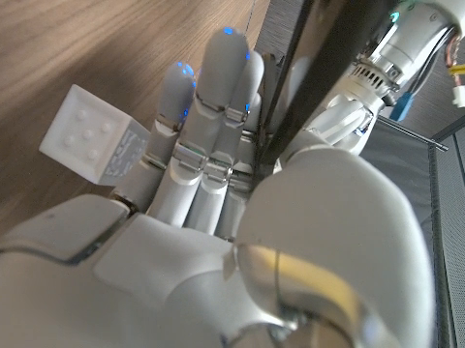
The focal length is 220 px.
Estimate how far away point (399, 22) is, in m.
0.20
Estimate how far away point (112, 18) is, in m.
0.17
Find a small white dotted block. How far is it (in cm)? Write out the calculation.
Position in the image: (90, 145)
Edge pixels: (76, 172), (114, 107)
Size in pixels = √((114 - 76)² + (172 - 107)²) = 75 px
Physical size ≈ 5.3 cm
Depth = focal length × physical size / size in pixels = 220 × 5.3 / 75 = 15.5 cm
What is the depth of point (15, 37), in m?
0.12
